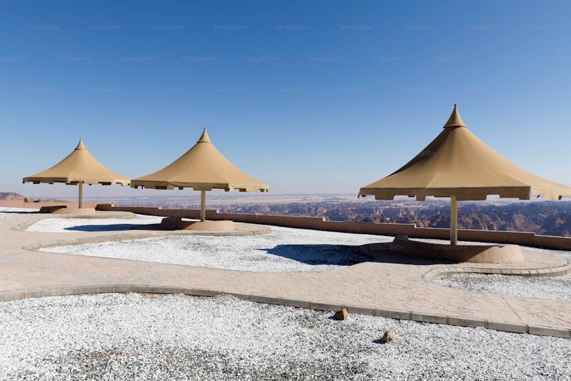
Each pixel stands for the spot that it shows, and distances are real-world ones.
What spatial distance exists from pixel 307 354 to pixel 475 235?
14.4 metres

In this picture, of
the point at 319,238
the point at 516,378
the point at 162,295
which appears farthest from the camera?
the point at 319,238

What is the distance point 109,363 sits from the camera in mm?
4105

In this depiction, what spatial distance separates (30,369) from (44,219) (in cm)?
2074

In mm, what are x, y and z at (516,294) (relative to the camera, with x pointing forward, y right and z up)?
(7469, 4935, -2213)

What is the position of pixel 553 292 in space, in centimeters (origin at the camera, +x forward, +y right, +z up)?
(762, 585, -224)

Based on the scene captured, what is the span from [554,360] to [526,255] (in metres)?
8.43

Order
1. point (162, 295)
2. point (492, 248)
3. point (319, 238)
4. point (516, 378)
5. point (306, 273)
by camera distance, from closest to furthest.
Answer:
1. point (516, 378)
2. point (162, 295)
3. point (306, 273)
4. point (492, 248)
5. point (319, 238)

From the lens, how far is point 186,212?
25386 millimetres

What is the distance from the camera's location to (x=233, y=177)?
17.9 metres

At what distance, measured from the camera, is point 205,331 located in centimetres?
508

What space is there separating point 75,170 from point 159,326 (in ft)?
74.9

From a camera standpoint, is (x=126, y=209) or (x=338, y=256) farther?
(x=126, y=209)

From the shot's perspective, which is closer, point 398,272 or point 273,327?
point 273,327

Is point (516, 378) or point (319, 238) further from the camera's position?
point (319, 238)

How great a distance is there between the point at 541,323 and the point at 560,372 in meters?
1.42

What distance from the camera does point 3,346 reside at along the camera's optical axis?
4.57 meters

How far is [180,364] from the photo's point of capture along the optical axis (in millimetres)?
4109

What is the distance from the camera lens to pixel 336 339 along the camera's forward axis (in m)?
4.81

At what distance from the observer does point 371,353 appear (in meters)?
4.41

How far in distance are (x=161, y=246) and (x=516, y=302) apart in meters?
11.0

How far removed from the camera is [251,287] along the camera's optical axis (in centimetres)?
704

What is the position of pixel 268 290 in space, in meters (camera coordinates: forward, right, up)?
(6.78, -0.31, -1.92)
